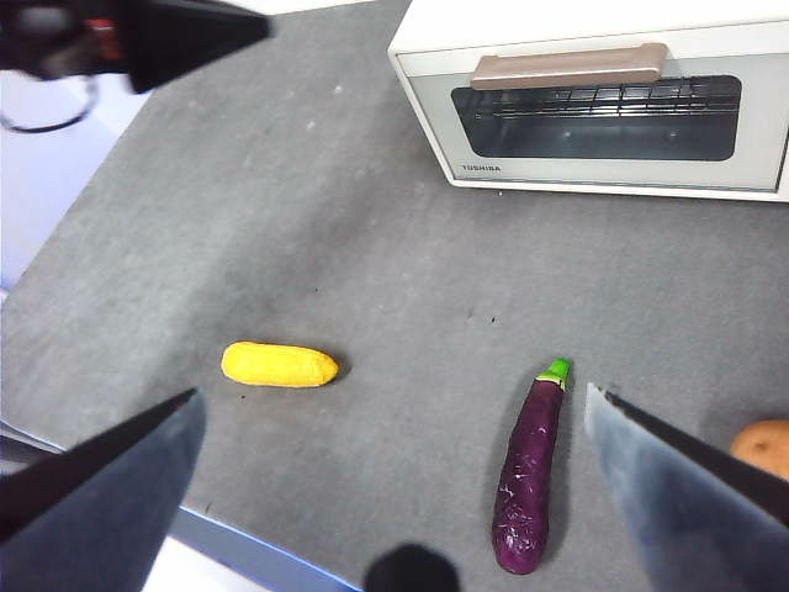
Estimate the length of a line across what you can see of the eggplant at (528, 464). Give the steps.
Actual size ≈ 3.5 cm
Edge pixels: (505, 461), (551, 468)
Apparent size = sqrt((551 - 505)^2 + (468 - 461)^2) = 47 px
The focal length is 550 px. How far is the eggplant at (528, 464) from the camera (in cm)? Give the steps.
Distance = focal length * actual size / apparent size = 550 * 3.5 / 47 = 41.0 cm
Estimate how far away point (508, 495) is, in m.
0.41
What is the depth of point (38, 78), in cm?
31.8
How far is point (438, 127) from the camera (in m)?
0.53
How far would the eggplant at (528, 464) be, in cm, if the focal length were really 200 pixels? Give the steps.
Distance = focal length * actual size / apparent size = 200 * 3.5 / 47 = 14.9 cm
